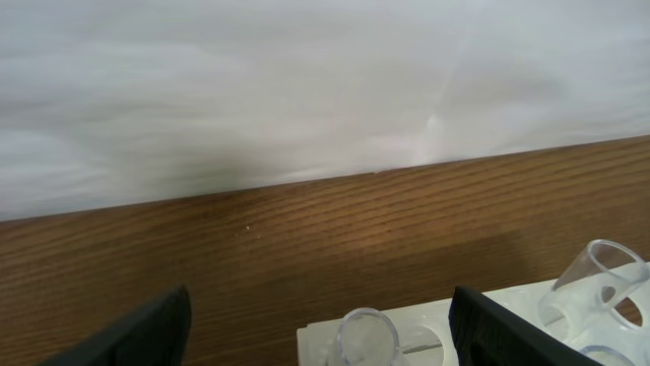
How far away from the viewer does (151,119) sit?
0.212 m

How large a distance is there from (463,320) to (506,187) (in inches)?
9.51

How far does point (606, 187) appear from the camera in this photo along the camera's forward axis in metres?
0.292

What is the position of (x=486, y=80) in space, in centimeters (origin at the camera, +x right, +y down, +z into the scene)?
(12.3, -7.6, 23.9)

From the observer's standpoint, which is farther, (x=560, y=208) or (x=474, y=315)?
(x=560, y=208)

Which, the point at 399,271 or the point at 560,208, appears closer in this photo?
the point at 399,271

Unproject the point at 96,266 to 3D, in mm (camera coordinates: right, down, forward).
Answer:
(-159, 59, 233)

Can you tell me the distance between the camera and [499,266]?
241mm

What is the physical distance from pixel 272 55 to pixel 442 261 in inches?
7.26

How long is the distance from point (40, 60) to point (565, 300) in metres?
0.270

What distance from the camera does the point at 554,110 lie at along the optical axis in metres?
0.279

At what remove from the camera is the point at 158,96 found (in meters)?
0.200

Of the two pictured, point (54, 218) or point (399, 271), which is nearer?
point (399, 271)

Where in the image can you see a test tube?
[367,339]

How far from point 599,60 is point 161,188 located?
0.352 meters

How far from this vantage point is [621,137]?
0.332 m

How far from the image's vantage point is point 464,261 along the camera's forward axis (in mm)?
242

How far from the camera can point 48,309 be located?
21.4cm
